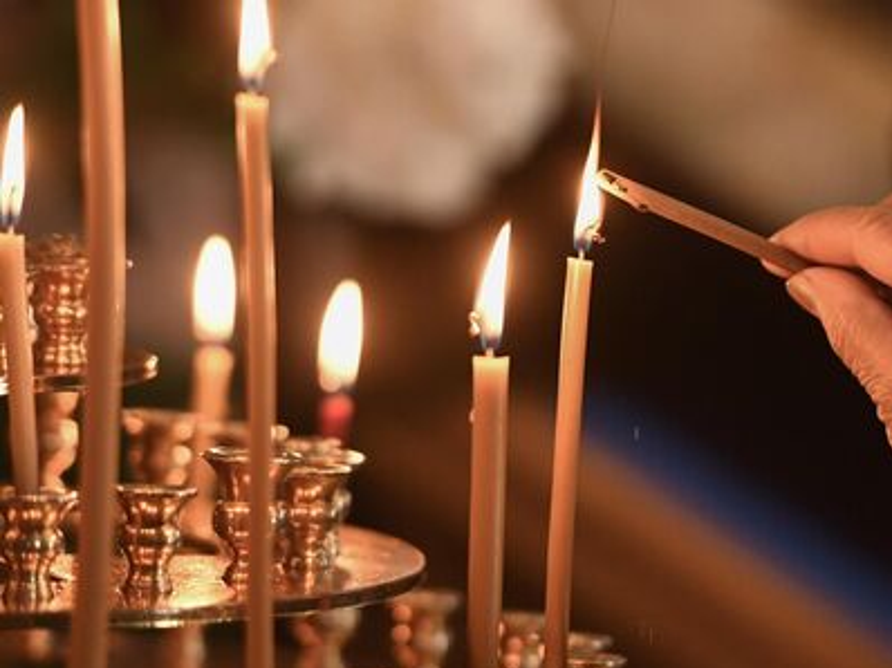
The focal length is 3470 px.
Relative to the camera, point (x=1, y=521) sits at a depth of 1074 mm.
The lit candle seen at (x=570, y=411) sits 1048 mm from the camera.
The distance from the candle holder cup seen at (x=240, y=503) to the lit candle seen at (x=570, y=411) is 121 mm.
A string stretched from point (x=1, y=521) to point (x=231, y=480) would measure 74 mm.
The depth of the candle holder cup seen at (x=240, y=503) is 1100 mm.
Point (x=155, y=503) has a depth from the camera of 1067 mm.
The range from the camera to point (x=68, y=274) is 1170 mm.
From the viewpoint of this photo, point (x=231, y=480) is 1101 mm away.
